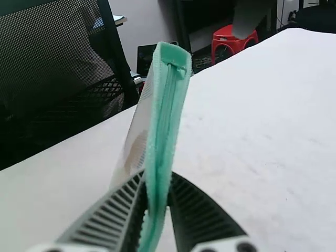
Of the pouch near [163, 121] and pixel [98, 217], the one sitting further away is the pouch near [163, 121].
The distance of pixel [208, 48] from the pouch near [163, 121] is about 97in.
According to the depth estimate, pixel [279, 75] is 19in from the camera.
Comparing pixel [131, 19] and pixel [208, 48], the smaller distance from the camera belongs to pixel [131, 19].
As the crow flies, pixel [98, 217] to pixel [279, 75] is 19in.
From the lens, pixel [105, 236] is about 3in away.
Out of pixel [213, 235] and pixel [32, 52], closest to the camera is pixel [213, 235].
